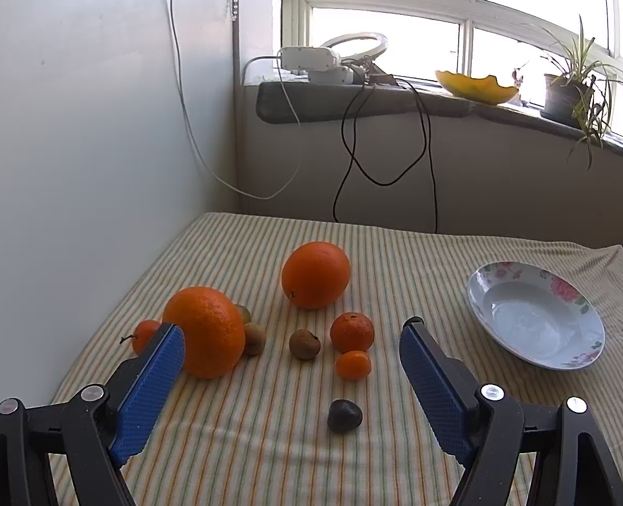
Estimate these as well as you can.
The striped tablecloth @ 278,480 lies at roughly 18 centimetres from the camera.
The white panel @ 35,142 lies at roughly 17 centimetres from the camera.
From where the picture was taken, point 227,368 is about 24 centimetres away.
The estimated depth of point 200,130 from the camera is 47 centimetres.
The distance from the camera to the dark plum @ 344,415 is 21 centimetres.
